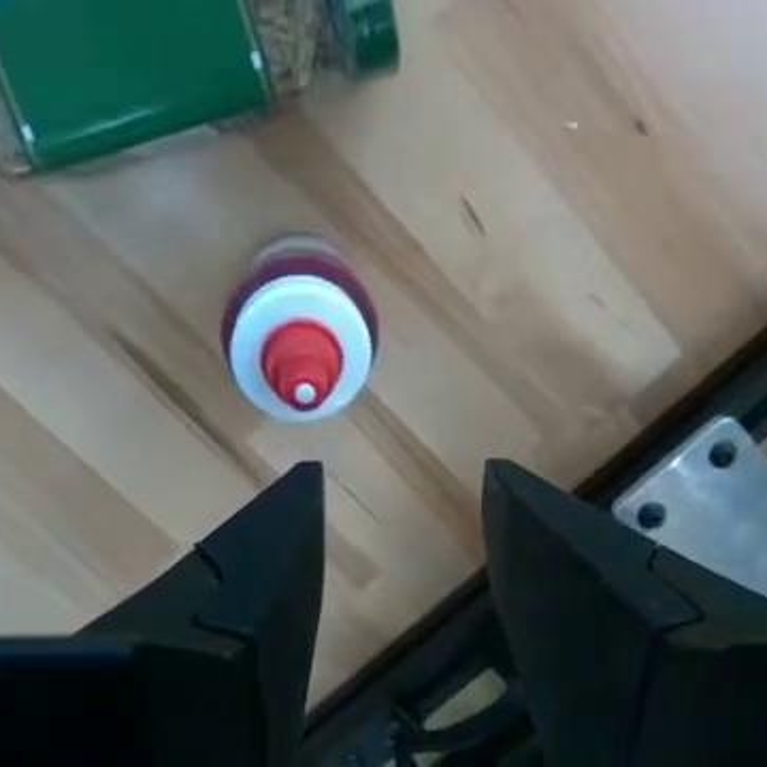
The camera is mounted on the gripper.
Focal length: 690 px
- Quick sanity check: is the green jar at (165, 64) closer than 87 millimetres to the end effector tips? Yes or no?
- no
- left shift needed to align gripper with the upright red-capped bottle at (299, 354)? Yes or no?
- yes
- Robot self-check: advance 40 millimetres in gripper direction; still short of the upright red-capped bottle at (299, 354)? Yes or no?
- yes
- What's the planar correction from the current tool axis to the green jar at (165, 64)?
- left: 54 millimetres and up: 68 millimetres
